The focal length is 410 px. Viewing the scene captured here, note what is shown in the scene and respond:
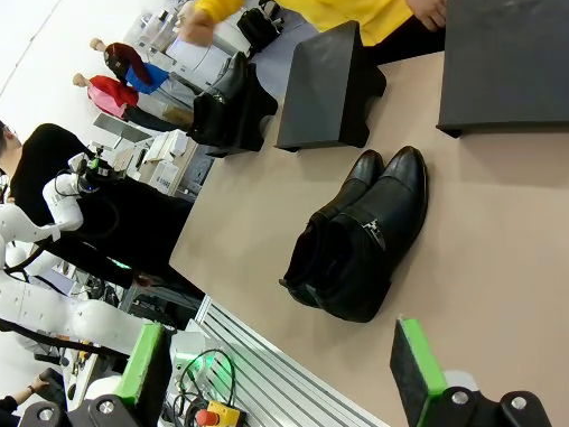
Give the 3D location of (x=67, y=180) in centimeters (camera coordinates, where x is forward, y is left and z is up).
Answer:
(114.4, 67.6, 10.4)

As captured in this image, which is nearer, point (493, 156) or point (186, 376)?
point (493, 156)

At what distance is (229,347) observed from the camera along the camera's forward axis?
1.041m

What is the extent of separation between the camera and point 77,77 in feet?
14.596

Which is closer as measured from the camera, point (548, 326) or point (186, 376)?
point (548, 326)

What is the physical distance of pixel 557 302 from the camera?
35.3 cm

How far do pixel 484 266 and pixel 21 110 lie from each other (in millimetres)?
5413

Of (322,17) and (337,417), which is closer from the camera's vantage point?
(337,417)

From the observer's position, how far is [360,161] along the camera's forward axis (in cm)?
64.9

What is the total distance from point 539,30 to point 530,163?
167 millimetres

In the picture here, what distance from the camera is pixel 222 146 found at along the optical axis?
1.106 metres

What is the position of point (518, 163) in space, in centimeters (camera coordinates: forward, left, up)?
(46.0, -30.0, 6.5)

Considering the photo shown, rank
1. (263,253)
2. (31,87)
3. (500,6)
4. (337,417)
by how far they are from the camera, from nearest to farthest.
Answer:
(500,6) → (337,417) → (263,253) → (31,87)

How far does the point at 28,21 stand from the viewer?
404.9 cm

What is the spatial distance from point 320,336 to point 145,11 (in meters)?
5.553

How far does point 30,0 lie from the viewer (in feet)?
13.020

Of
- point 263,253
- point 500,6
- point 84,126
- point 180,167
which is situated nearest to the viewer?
point 500,6

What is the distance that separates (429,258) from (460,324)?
0.107m

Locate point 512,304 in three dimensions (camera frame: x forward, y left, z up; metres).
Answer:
(0.396, -0.254, -0.099)

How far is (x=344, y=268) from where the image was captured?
1.692ft

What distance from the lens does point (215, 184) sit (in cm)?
121.9

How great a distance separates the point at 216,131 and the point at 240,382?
0.654m

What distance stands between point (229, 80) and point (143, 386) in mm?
1046
